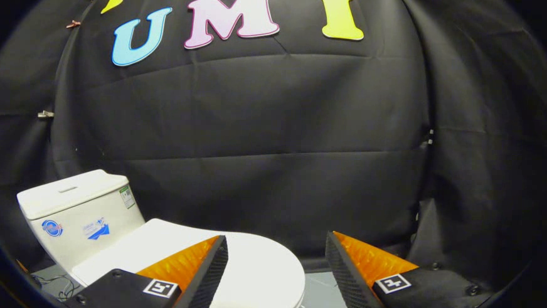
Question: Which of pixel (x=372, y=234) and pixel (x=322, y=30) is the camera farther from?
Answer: Pixel (x=372, y=234)

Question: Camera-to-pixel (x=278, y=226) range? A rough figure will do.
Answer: 73 cm

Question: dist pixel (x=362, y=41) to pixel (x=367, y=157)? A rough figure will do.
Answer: 50 cm

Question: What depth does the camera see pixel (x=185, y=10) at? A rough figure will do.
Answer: 61 cm

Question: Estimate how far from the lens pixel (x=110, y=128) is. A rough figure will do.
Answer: 69 cm

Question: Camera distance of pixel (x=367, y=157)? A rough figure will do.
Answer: 68 cm

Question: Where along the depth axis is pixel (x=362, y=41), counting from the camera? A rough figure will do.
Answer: 61 cm

